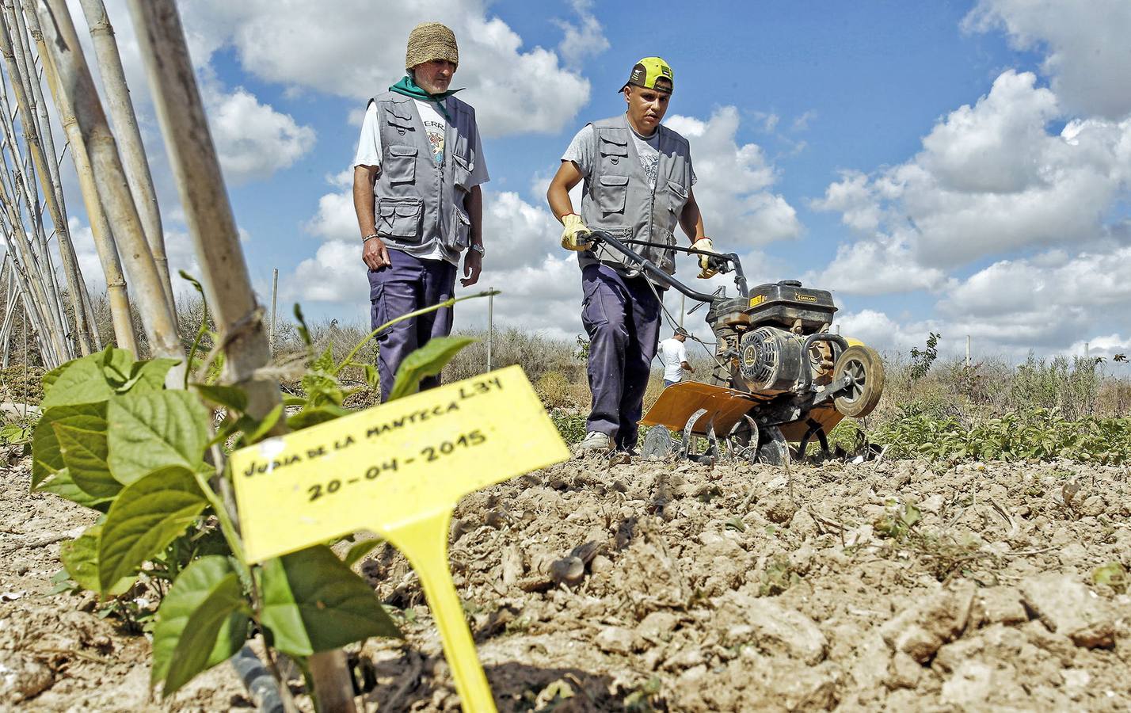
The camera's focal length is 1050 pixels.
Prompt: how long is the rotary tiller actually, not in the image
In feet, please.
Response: Around 5 feet, longest side.

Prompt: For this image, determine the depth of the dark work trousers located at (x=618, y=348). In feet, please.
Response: 15 feet, roughly.

